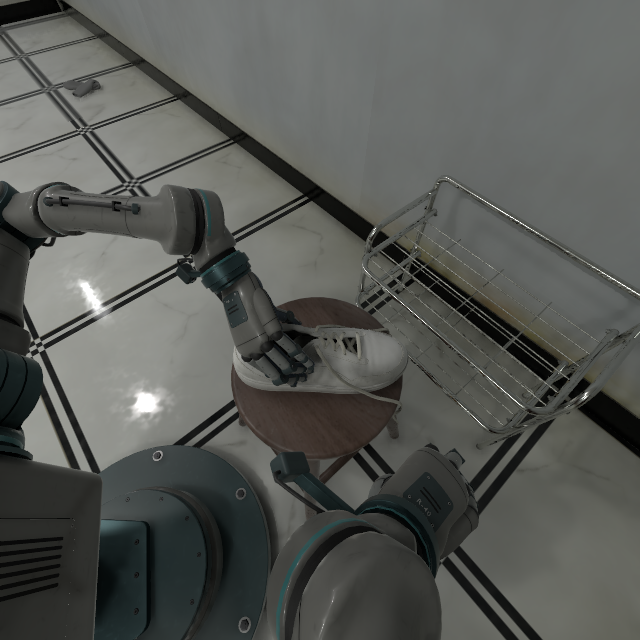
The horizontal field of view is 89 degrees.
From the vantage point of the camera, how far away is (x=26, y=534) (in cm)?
30.4

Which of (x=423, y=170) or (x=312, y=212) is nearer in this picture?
(x=423, y=170)

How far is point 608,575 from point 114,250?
1810 millimetres

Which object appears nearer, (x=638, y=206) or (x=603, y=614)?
(x=638, y=206)

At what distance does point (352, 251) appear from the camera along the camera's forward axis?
1.288m

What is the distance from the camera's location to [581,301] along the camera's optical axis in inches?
31.25

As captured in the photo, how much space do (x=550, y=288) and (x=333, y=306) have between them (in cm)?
61.3

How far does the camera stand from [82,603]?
35.3 centimetres

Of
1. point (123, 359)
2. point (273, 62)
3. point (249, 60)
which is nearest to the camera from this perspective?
point (123, 359)

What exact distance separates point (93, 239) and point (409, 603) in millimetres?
1582

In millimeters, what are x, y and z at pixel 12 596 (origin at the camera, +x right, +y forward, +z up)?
(-263, 277, -236)

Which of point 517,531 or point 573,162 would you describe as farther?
point 517,531

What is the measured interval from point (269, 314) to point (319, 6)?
97.2 cm

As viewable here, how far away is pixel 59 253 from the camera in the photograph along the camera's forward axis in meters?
1.281

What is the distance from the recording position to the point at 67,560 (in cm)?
34.5

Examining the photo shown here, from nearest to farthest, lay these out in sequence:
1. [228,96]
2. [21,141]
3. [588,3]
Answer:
1. [588,3]
2. [228,96]
3. [21,141]

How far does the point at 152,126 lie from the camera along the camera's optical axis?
1.760 m

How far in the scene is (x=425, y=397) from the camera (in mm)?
980

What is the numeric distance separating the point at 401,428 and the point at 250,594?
0.531 meters

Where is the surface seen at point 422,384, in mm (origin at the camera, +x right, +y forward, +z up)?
(317, 1002, -199)

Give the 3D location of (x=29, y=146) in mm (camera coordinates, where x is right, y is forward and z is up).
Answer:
(-1489, 1661, 889)

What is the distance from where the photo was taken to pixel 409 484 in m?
0.274

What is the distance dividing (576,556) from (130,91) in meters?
2.883
